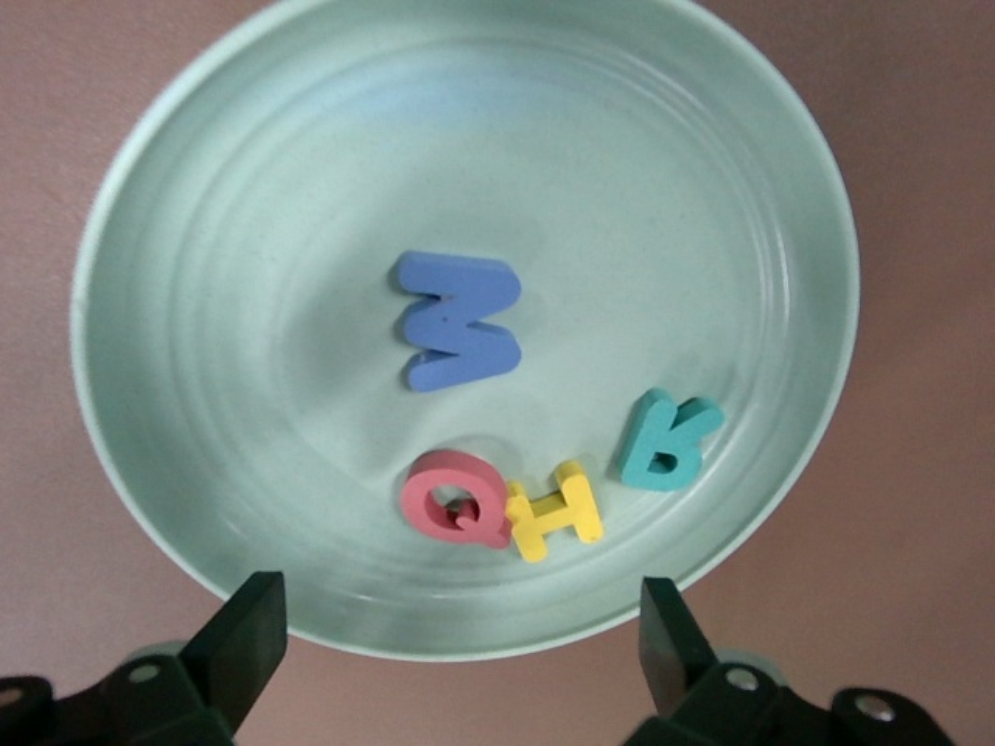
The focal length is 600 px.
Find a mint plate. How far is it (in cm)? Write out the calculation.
Pixel: (235, 311)
Opposite edges: (72, 331), (855, 331)
Span in the image = 855 − 72 = 783 px
Real span ≈ 19.2 cm
Distance = focal length × real span ÷ span in the image = 600 × 19.2 ÷ 783 = 14.7 cm
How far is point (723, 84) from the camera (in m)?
0.13
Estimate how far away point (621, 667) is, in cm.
26.4
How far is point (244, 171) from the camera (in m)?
0.14
